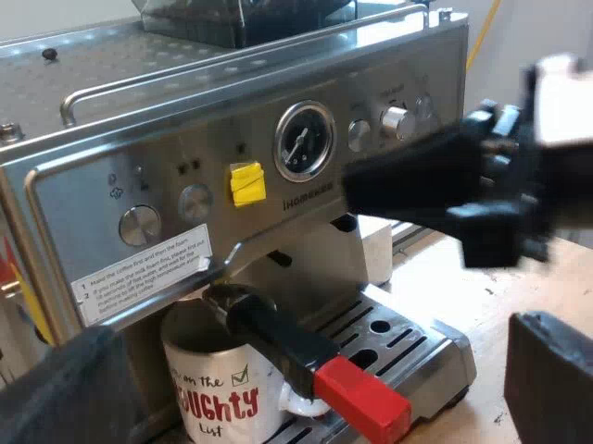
Q: How far away from the viewer does the drip tray at (408, 347) sit?
[1] 1.272 meters
[2] 2.060 meters
[3] 0.785 meters
[4] 0.485 meters
A: 4
Q: I'm trying to figure out how much farther back the spot at pixel (327, 260) is than the spot at pixel (314, 221). Any idea?
[1] 0.125 meters
[2] 0.177 meters
A: 2
Q: Which is more close to camera, the spot at pixel (169, 162) or the spot at pixel (233, 239)?
[1] the spot at pixel (233, 239)
[2] the spot at pixel (169, 162)
A: 2
Q: What is the distance between the drip tray at (408, 347) and the locked portafilter at (278, 335), measured point to point?
[1] 0.050 meters
[2] 0.106 meters
[3] 0.223 meters
A: 3
Q: Are the camera and the locked portafilter at (278, 335) separated by more than 0.2 meters?
[1] No
[2] Yes
A: 2
Q: What is the direct line distance between the spot at pixel (233, 239) and the spot at pixel (169, 162)?
[1] 0.367 meters
[2] 0.202 meters
[3] 0.111 meters
[4] 0.061 meters
A: 4
Q: At what distance from the camera does the spot at pixel (320, 339) appear?
[1] 0.423 meters
[2] 0.624 meters
[3] 0.194 meters
[4] 0.287 meters
A: 4
Q: If you stretched a string from the spot at pixel (407, 403) straight to the spot at pixel (387, 404), how long would it be in metres?
A: 0.009 meters
